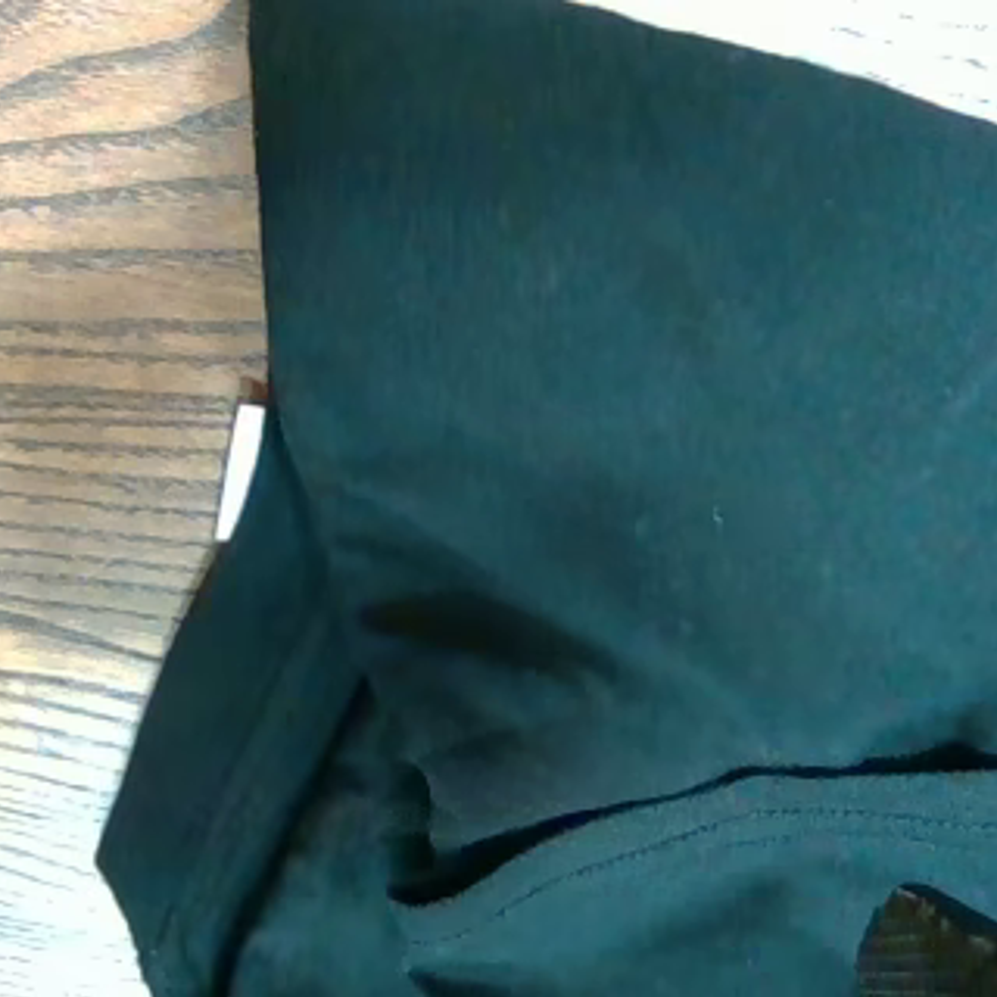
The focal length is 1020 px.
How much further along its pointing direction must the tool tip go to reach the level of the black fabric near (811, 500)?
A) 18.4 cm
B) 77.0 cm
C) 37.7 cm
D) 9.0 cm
D

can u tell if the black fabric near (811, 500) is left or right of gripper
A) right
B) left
A

